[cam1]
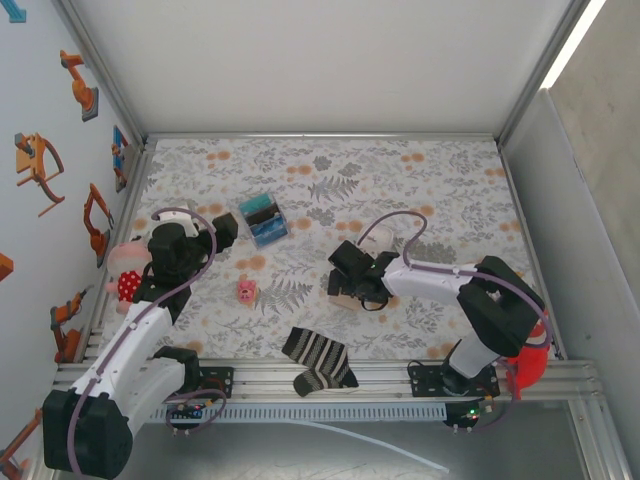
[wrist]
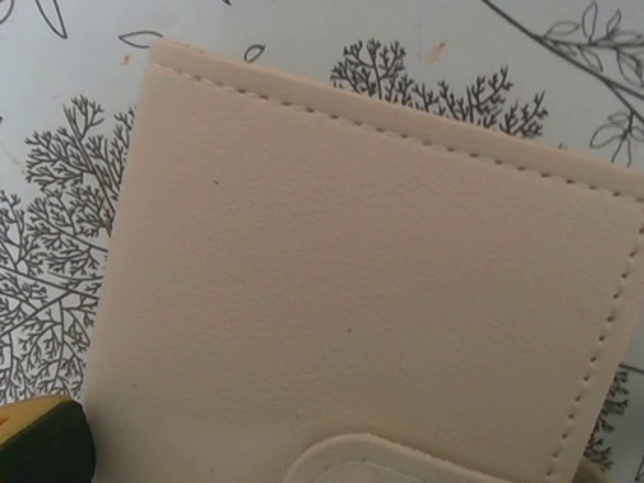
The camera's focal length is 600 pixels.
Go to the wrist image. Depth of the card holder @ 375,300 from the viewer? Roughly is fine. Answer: 79 millimeters.
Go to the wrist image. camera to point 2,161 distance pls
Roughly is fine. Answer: 111 millimeters.
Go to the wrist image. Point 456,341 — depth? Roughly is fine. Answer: 78 millimeters.
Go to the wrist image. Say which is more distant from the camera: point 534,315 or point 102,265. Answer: Point 102,265.
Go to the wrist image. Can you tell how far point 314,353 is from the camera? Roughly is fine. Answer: 83 millimeters.
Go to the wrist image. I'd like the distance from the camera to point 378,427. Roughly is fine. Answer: 83 millimeters.
